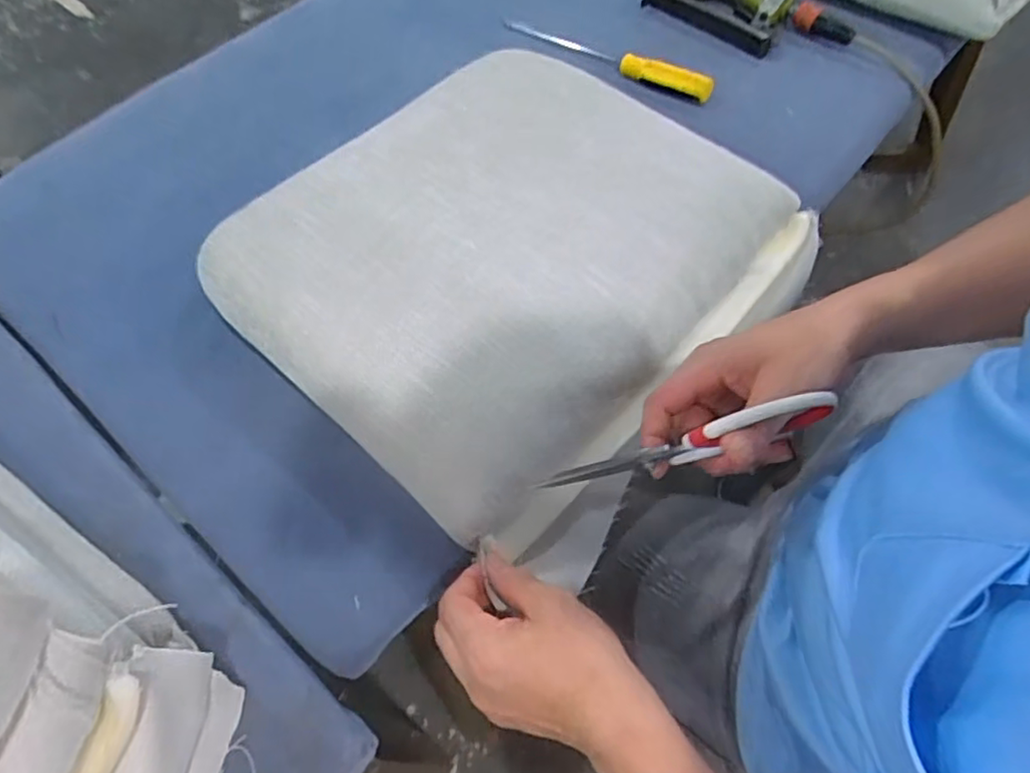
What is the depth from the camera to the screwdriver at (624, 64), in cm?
78.2
